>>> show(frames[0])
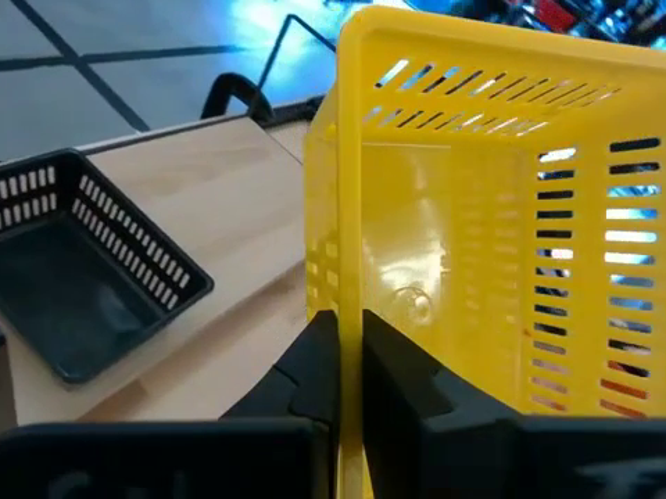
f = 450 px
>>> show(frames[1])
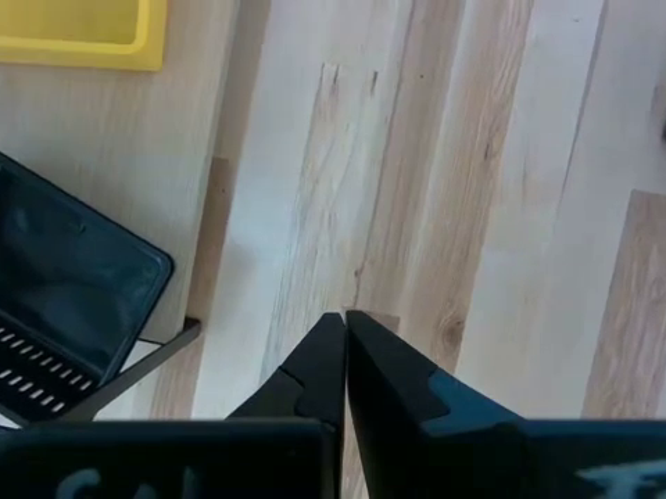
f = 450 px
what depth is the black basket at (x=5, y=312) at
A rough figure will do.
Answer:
around 27 cm
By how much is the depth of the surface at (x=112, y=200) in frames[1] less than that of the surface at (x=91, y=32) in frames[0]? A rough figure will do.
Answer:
187 cm
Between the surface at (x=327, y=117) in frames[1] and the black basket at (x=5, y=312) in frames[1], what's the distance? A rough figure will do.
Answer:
around 25 cm
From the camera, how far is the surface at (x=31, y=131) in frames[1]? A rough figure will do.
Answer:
around 27 cm
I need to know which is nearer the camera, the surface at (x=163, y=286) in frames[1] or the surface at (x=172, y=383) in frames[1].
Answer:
the surface at (x=163, y=286) in frames[1]
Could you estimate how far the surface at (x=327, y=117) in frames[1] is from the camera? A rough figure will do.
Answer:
around 31 cm
